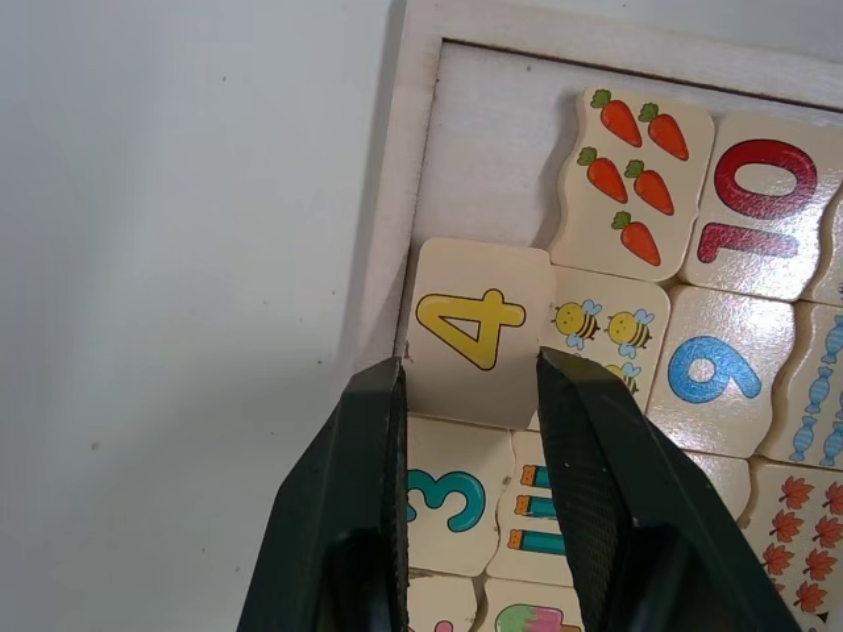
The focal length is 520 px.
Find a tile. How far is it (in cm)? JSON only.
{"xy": [727, 345], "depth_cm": 10.9}
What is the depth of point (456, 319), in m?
0.10
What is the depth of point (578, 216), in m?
0.10
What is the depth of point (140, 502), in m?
0.12
